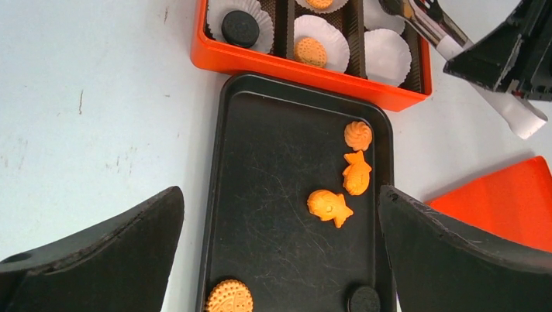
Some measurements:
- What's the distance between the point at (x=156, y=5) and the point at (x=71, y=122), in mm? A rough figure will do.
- 166 mm
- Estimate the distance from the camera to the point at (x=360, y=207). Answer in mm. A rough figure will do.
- 434 mm
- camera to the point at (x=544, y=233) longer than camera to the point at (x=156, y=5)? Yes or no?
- yes
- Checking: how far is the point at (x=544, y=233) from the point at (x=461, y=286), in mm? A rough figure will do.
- 663 mm
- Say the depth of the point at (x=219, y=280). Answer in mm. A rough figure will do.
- 348 mm
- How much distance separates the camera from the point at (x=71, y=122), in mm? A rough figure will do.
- 328 mm
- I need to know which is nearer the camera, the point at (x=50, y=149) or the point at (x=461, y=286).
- the point at (x=461, y=286)
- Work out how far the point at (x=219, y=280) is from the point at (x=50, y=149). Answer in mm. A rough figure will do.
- 207 mm
